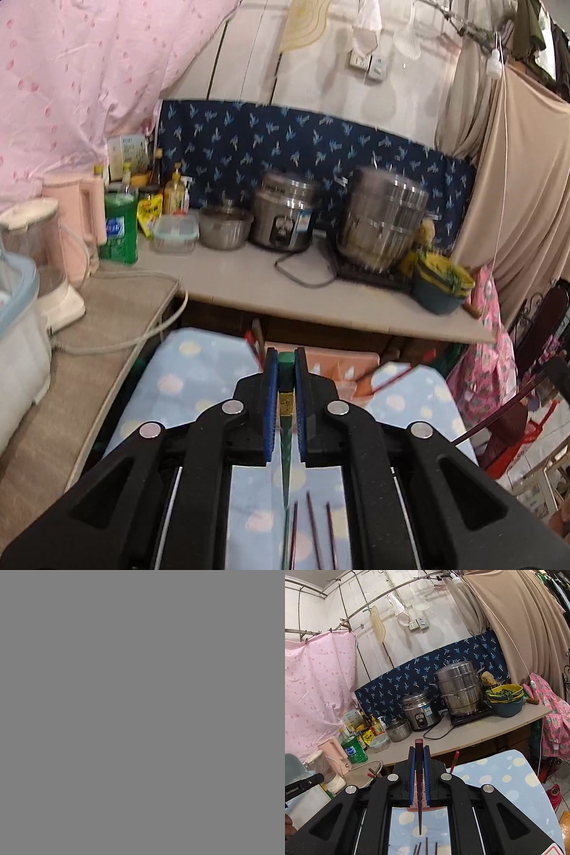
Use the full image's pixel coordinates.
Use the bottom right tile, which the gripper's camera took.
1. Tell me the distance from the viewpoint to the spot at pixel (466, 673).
The depth is 74.6 centimetres.
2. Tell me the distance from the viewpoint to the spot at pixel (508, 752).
The depth is 48.8 centimetres.
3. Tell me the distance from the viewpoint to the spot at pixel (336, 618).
The depth is 99.8 centimetres.
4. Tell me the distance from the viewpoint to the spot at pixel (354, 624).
The depth is 110.4 centimetres.
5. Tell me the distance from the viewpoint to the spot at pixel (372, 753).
The depth is 91.5 centimetres.
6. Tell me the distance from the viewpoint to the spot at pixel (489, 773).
The depth is 43.5 centimetres.
